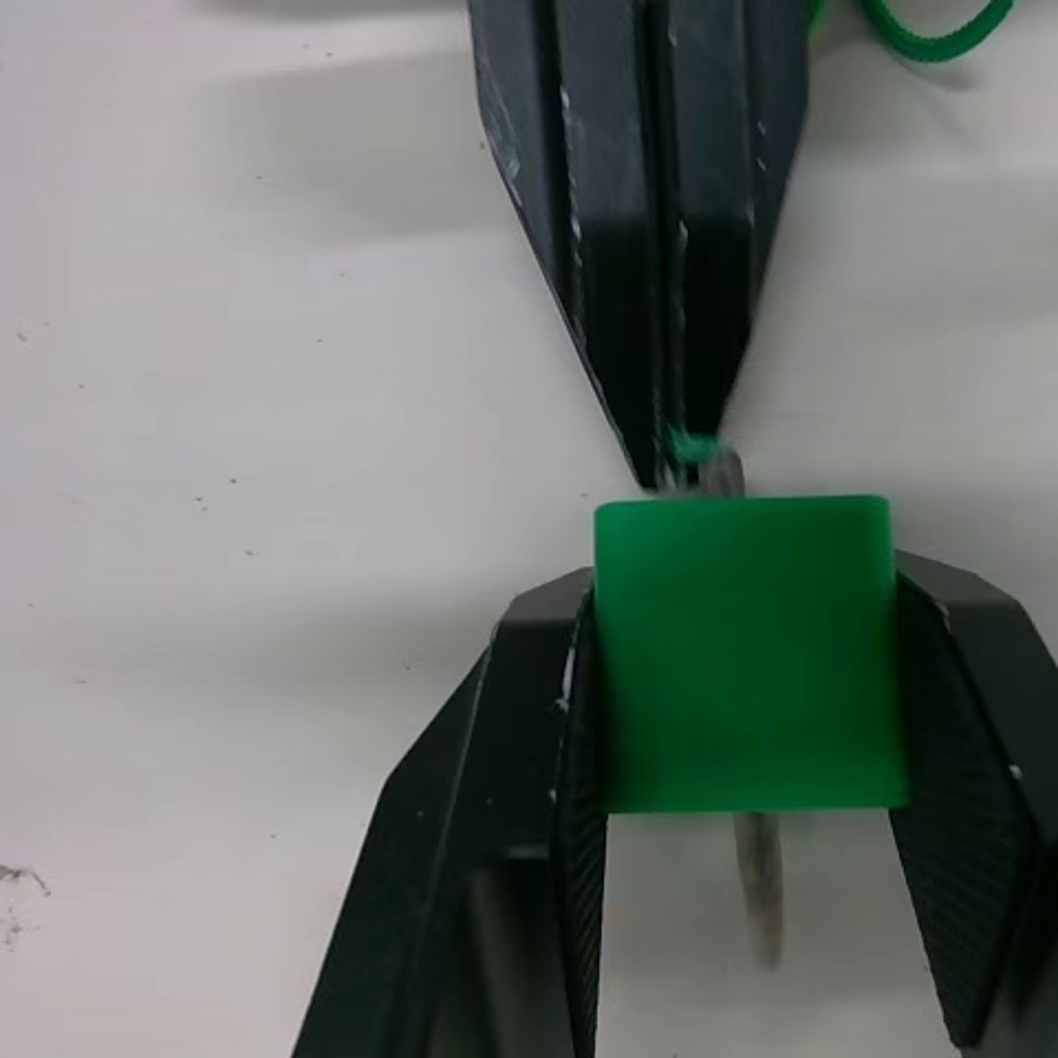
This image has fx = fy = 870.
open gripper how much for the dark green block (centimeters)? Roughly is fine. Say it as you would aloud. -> three centimetres
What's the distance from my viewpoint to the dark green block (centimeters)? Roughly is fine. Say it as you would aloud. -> eight centimetres
